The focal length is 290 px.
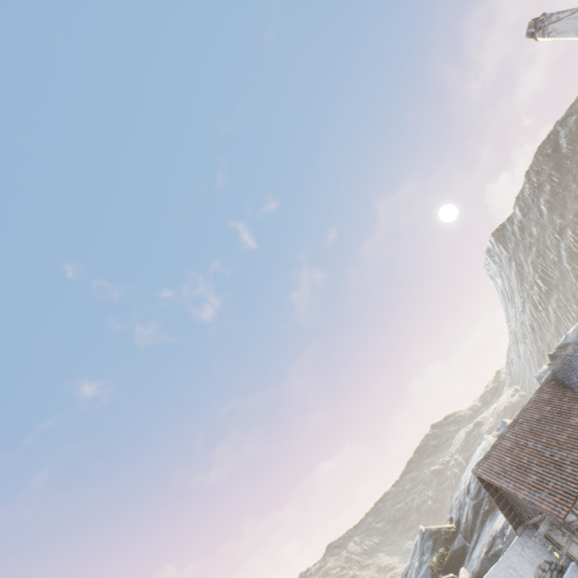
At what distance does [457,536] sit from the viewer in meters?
28.2

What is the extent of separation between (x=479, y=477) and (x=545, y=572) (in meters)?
5.26

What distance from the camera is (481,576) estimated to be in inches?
866

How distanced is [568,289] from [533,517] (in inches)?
3628

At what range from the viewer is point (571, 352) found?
15.6 m

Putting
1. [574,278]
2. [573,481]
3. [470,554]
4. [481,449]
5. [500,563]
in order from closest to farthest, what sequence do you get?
[573,481]
[500,563]
[470,554]
[481,449]
[574,278]

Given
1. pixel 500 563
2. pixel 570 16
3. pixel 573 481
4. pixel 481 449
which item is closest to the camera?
pixel 570 16

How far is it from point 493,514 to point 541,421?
16.5m

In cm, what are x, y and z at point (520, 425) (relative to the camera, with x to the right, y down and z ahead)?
(1293, 763, 1612)

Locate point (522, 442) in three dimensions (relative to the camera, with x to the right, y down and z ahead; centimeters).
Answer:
(1235, 810, 1529)

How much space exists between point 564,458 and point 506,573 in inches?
298

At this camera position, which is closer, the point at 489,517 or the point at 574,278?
the point at 489,517

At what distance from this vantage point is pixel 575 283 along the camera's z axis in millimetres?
76625

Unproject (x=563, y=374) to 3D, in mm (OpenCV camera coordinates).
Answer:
(15605, 4859, 16453)

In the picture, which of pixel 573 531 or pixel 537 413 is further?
pixel 537 413

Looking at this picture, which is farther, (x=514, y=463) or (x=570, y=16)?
(x=514, y=463)

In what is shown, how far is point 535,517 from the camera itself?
1432cm

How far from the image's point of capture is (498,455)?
15438 millimetres

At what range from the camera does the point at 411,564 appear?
2959 cm

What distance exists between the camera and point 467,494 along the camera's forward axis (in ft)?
96.6

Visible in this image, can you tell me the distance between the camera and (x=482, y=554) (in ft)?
71.6

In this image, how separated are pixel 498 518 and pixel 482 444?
1028 cm

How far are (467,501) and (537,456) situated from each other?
2101 centimetres
